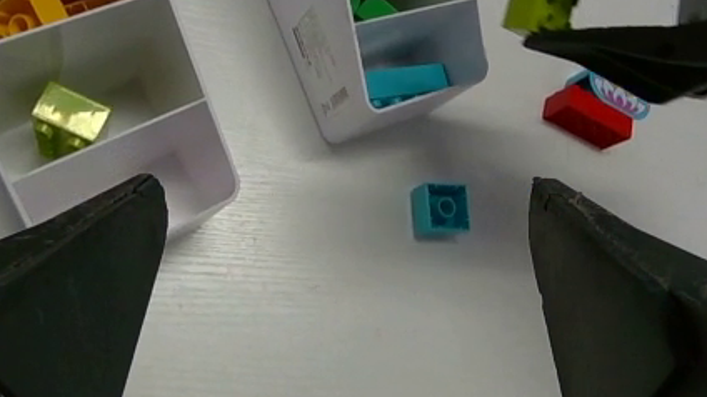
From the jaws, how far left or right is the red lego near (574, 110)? right: 16.2 cm
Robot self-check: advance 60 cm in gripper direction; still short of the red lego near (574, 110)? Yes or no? no
